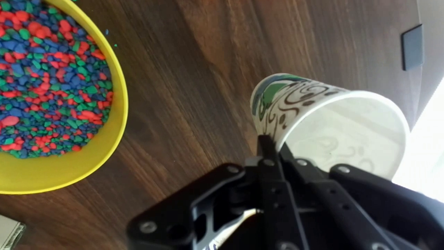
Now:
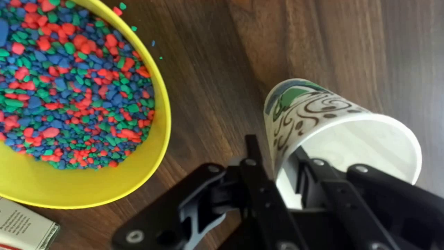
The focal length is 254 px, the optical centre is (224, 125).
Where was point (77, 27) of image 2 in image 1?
[31, 15]
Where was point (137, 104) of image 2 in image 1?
[95, 86]
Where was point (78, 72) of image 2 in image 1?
[34, 56]
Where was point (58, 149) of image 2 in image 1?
[19, 137]
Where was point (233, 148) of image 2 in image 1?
[193, 128]
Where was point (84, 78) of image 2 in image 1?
[40, 63]
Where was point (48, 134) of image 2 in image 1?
[8, 122]
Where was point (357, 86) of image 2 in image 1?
[294, 62]
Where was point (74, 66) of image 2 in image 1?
[30, 51]
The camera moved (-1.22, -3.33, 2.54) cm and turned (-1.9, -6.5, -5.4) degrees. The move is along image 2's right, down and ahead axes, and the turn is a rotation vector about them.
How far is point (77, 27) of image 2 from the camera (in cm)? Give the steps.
Match in image 1: (31, 15)
Lens distortion: small
Without the rotation = (31, 15) rotated by (1.9, 6.5, 5.4) degrees = (81, -2)
Disparity in y = -2 - 27 = -29 px
Pixels from centre = -2 - 125 = -127 px
Depth = (focal length × move down - pixels from centre × move ahead) / disparity = (254 × (-3.33) - (-127) × 2.54) / (-29) = (-845.82 - (-322.58)) / (-29) = -523.24 / (-29) = 18.0 cm
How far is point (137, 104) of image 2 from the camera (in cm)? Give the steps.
Match in image 1: (95, 86)
Lens distortion: small
Without the rotation = (95, 86) rotated by (1.9, 6.5, 5.4) degrees = (133, 69)
Disparity in y = 69 - 104 = -35 px
Pixels from centre = 69 - 125 = -56 px
Depth = (focal length × move down - pixels from centre × move ahead) / disparity = (254 × (-3.33) - (-56) × 2.54) / (-35) = (-845.82 - (-142.24)) / (-35) = -703.58 / (-35) = 20.1 cm
